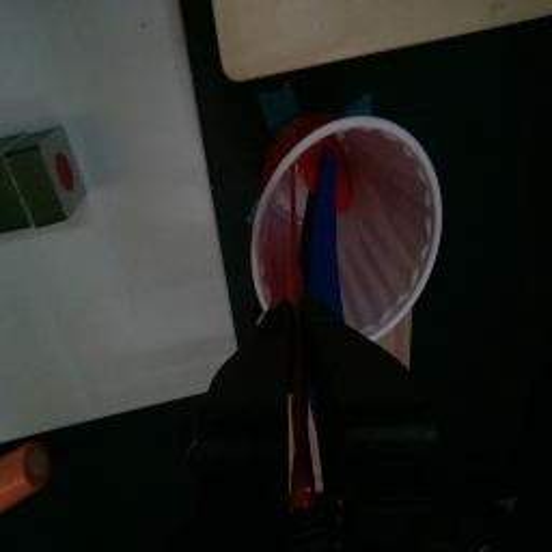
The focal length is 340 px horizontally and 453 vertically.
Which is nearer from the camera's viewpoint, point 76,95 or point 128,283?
point 76,95

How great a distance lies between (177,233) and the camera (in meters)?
0.284

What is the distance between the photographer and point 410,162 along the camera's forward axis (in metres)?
0.191

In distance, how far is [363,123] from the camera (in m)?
0.174

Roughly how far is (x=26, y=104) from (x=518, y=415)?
59.1 cm

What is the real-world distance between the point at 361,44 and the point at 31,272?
28.5 cm

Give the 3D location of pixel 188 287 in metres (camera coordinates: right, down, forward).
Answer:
(-0.081, 0.008, 0.305)

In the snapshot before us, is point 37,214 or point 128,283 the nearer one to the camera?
point 37,214

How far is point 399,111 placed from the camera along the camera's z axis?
27.2 centimetres

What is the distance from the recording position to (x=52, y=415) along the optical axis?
0.338m

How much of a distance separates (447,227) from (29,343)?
398 millimetres

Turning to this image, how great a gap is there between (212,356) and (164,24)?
0.716 ft

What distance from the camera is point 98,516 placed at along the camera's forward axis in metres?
0.406

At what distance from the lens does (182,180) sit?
0.267m

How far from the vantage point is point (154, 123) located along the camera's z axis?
0.249 meters

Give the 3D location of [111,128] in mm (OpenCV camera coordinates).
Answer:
(-123, -82, 246)

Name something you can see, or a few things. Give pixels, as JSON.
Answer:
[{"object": "blue knife", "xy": [322, 242]}, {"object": "cup", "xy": [356, 205]}]

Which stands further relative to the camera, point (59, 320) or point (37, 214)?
point (59, 320)
